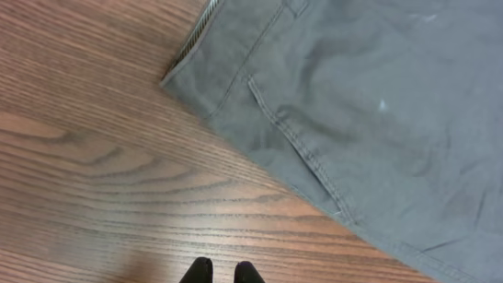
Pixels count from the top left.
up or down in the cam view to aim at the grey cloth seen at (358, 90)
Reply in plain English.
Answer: To be aimed dead at the grey cloth, I should move in my camera view up.
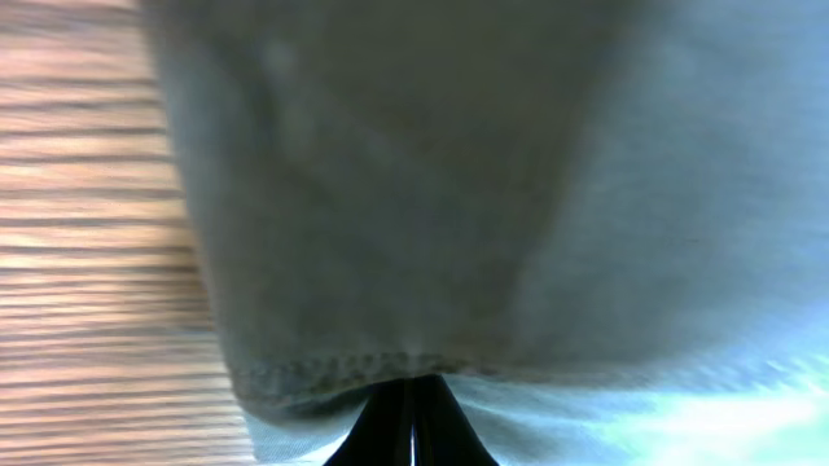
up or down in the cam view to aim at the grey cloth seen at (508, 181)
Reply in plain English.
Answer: To be aimed dead at the grey cloth, I should move in my camera view up.
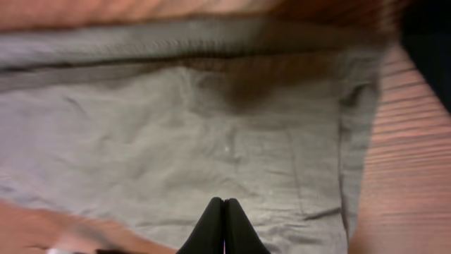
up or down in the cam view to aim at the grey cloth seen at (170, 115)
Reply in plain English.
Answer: To be aimed dead at the grey cloth, I should move in my camera view up.
